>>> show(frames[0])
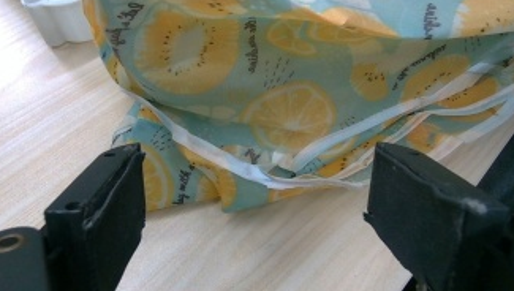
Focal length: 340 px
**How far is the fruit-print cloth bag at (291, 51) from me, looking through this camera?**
Approx. 6.3 inches.

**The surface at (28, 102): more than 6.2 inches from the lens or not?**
Yes.

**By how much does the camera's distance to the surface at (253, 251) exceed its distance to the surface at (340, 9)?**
Approx. 2.3 inches.

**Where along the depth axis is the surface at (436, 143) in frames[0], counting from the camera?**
Approx. 8.2 inches.

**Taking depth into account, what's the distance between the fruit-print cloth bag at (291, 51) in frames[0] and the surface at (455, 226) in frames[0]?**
Approx. 4.4 inches.

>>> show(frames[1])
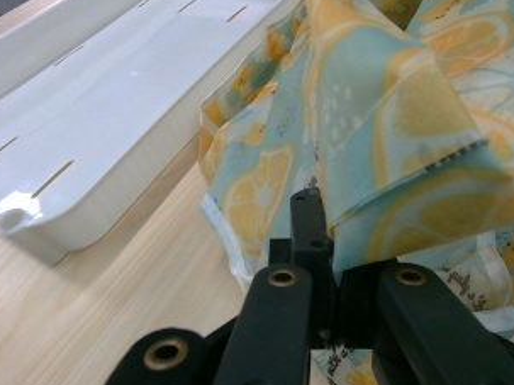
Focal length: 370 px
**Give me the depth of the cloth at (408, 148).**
Approx. 2.5 inches.

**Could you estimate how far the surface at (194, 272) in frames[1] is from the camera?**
Approx. 7.9 inches.

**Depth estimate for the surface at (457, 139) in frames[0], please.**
Approx. 8.2 inches.

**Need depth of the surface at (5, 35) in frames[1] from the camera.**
Approx. 12.8 inches.

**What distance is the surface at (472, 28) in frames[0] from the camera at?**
Approx. 4.9 inches.

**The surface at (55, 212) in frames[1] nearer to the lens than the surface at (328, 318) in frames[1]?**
No.

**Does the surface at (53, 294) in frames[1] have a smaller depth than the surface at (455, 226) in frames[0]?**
No.

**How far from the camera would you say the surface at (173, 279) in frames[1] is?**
Approx. 7.8 inches.

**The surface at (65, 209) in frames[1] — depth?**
Approx. 7.6 inches.

